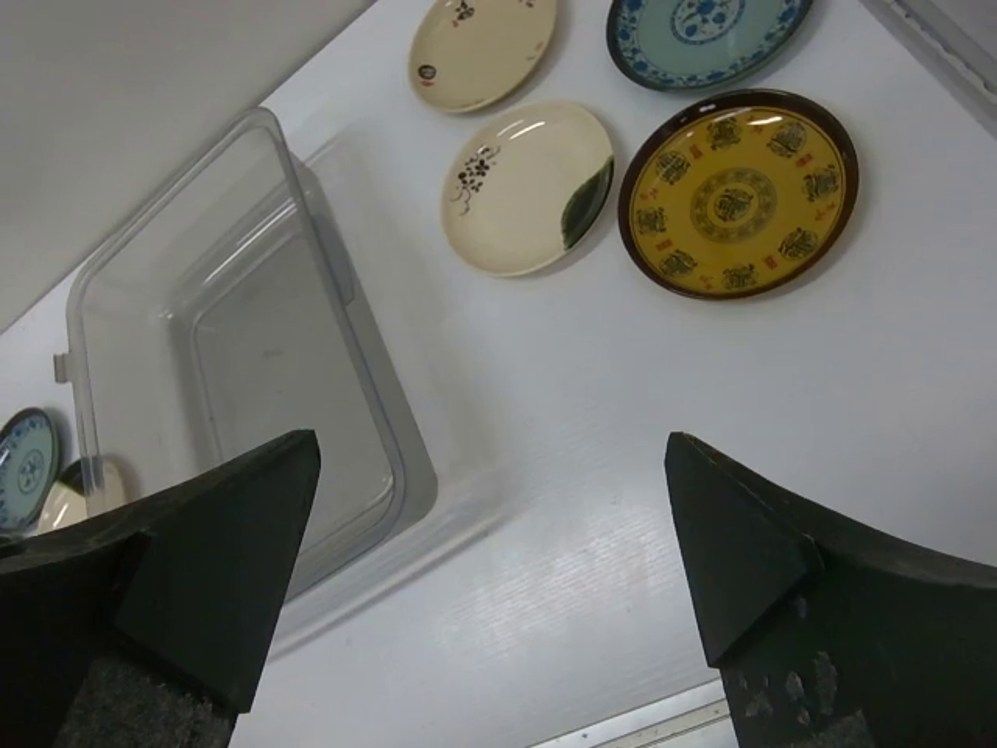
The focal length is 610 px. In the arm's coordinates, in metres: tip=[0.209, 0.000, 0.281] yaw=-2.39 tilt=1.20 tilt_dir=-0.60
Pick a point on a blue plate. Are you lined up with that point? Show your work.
Blue plate: pixel (670, 45)
Where the gripper would land if lowered straight down: (711, 504)
Gap right in the picture ≈ -0.001 m
Gap up in the picture ≈ 0.342 m
Picture right, in the arm's axes = (cos(yaw), sin(yaw)) = (cos(-2.39), sin(-2.39)) = (-0.731, -0.683)
Picture up, in the arm's axes = (-sin(yaw), cos(yaw)) = (0.683, -0.731)
Move = gap right × picture right + gap up × picture up = -0.001 × (-0.731, -0.683) + 0.342 × (0.683, -0.731) = (0.234, -0.249) m
Target = tip + move = (0.209, 0.000) + (0.234, -0.249) = (0.443, -0.249) m
Length of the move = √(0.234² + (-0.249)²) = 0.342 m
Lined up (within 0.02 m)? 0.342 ≥ 0.02, so no
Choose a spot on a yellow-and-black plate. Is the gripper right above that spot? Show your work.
Yellow-and-black plate: pixel (739, 194)
Where the gripper would land if lowered straight down: (711, 504)
Gap right in the picture ≈ 0.036 m
Gap up in the picture ≈ 0.204 m
Picture right, in the arm's axes = (cos(yaw), sin(yaw)) = (cos(-2.39), sin(-2.39)) = (-0.731, -0.683)
Picture up, in the arm's axes = (-sin(yaw), cos(yaw)) = (0.683, -0.731)
Move = gap right × picture right + gap up × picture up = 0.036 × (-0.731, -0.683) + 0.204 × (0.683, -0.731) = (0.113, -0.174) m
Target = tip + move = (0.209, 0.000) + (0.113, -0.174) = (0.322, -0.174) m
Length of the move = √(0.113² + (-0.174)²) = 0.207 m
Lined up (within 0.02 m)? 0.207 ≥ 0.02, so no
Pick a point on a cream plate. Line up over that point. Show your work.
Cream plate: pixel (527, 186)
Where the gripper would land if lowered straight down: (711, 504)
Gap right in the picture ≈ -0.124 m
Gap up in the picture ≈ 0.255 m
Picture right, in the arm's axes = (cos(yaw), sin(yaw)) = (cos(-2.39), sin(-2.39)) = (-0.731, -0.683)
Picture up, in the arm's axes = (-sin(yaw), cos(yaw)) = (0.683, -0.731)
Move = gap right × picture right + gap up × picture up = -0.124 × (-0.731, -0.683) + 0.255 × (0.683, -0.731) = (0.265, -0.102) m
Target = tip + move = (0.209, 0.000) + (0.265, -0.102) = (0.474, -0.102) m
Length of the move = √(0.265² + (-0.102)²) = 0.284 m
Lined up before moving (within 0.02 m)? 0.284 ≥ 0.02, so no
